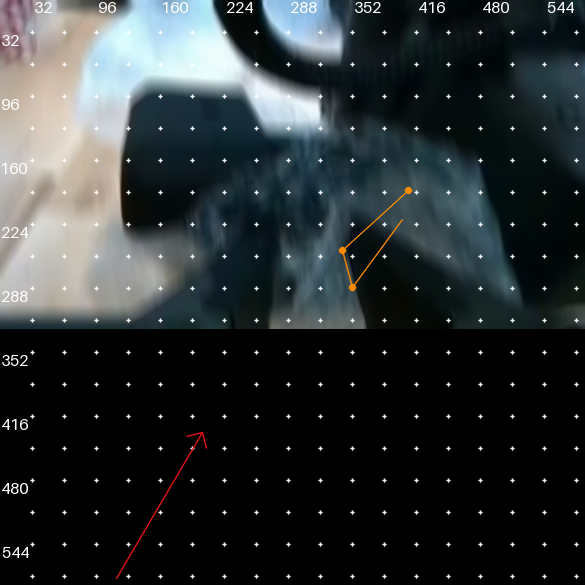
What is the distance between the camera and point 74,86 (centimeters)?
34.7 centimetres.
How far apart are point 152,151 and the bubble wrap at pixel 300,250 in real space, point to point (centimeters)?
4.9 centimetres.
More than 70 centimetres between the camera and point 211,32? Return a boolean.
False
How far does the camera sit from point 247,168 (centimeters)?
10.8 centimetres.
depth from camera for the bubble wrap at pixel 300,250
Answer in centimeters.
11.1 centimetres.
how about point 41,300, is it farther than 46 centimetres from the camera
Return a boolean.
False
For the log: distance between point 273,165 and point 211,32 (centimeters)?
34.9 centimetres.
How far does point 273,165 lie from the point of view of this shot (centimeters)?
11.1 centimetres.
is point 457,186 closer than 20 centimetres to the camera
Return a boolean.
True
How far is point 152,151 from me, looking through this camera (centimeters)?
9.6 centimetres.
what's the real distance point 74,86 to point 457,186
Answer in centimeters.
34.8 centimetres.
